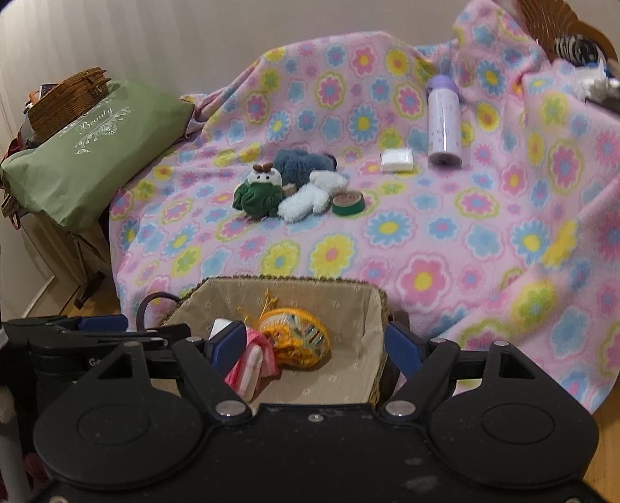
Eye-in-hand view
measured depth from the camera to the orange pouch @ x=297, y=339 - 29.0 centimetres
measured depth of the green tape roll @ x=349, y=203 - 40.9 centimetres
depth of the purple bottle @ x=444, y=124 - 44.2 centimetres
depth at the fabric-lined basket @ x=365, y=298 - 30.2 centimetres
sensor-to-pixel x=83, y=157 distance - 44.2 centimetres
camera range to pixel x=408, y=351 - 10.1 centimetres
